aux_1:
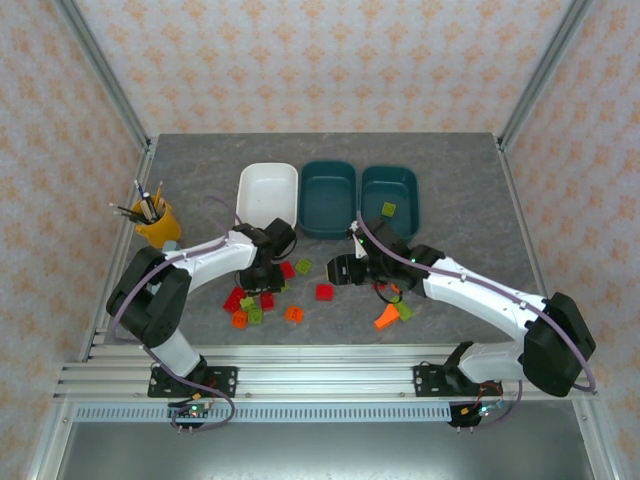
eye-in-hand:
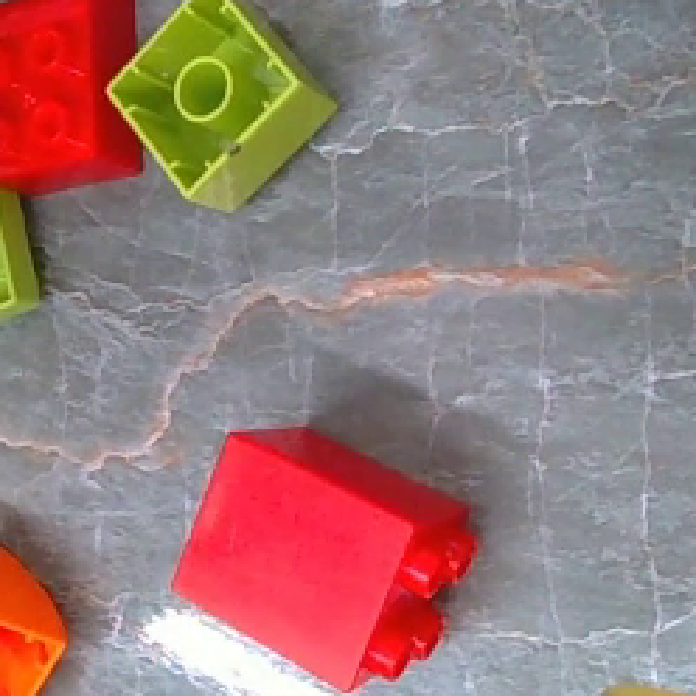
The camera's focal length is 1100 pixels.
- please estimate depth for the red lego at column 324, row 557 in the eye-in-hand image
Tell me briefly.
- Close to 0.185 meters.
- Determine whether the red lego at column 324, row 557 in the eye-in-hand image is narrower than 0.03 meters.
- no
